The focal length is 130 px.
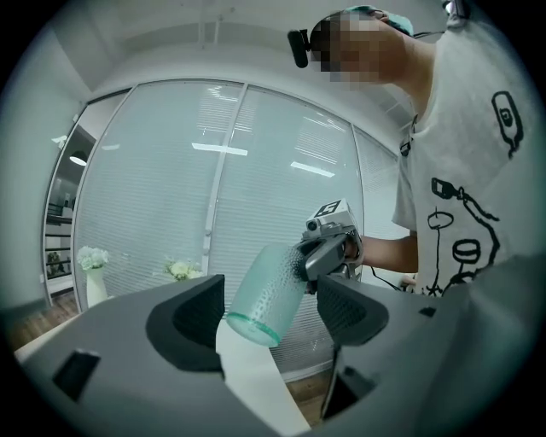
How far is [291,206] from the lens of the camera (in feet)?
2.449

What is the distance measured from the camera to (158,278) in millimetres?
490

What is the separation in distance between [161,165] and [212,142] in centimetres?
32.4

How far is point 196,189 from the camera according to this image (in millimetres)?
610

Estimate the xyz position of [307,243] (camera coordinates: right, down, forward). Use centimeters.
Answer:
(6.0, 4.7, 21.0)

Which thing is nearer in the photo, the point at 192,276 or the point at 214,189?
the point at 192,276

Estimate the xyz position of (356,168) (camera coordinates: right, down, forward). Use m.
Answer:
(0.734, -0.414, 0.970)

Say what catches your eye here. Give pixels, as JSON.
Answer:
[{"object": "cup", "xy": [268, 294]}]

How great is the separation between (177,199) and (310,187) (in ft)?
2.553

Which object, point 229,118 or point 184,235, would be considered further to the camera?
point 229,118

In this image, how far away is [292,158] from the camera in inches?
31.34

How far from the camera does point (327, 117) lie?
0.977 meters

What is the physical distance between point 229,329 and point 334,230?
0.619 meters

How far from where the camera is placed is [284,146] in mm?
793

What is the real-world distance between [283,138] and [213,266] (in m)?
0.892

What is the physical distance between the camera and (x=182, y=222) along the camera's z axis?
571 millimetres

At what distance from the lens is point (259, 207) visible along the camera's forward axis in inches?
27.31

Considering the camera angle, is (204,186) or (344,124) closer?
(204,186)
